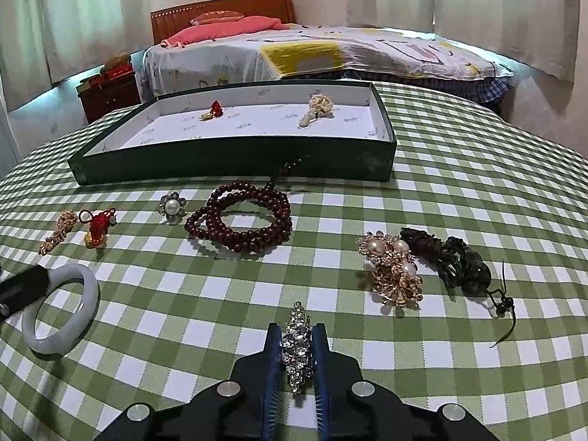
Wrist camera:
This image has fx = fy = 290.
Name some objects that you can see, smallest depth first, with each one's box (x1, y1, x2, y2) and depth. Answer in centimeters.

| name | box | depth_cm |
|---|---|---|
| pearl gold brooch | [357, 231, 423, 307] | 14.2 |
| red gold pendant | [78, 207, 116, 248] | 18.6 |
| dark red bead bracelet | [185, 181, 292, 253] | 18.6 |
| pearl gold brooch | [158, 192, 187, 223] | 19.1 |
| gold brooch | [38, 209, 77, 255] | 20.2 |
| red pillow | [161, 16, 290, 47] | 154.6 |
| red pillow | [190, 10, 244, 26] | 161.0 |

